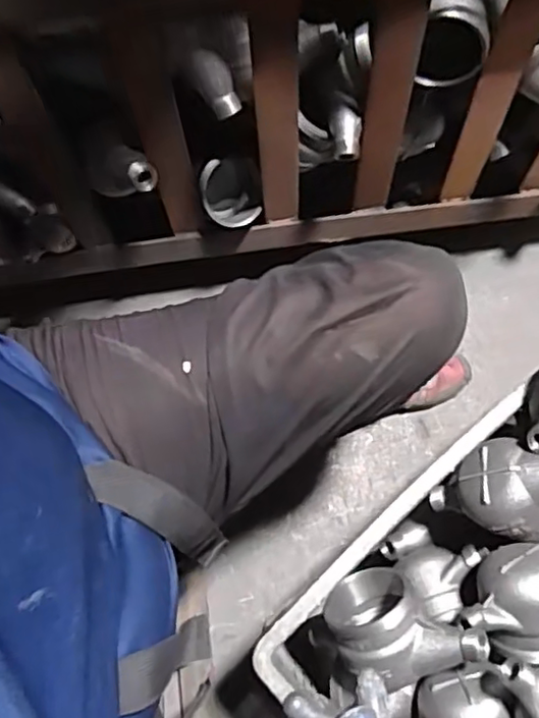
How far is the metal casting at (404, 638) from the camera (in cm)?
55.3
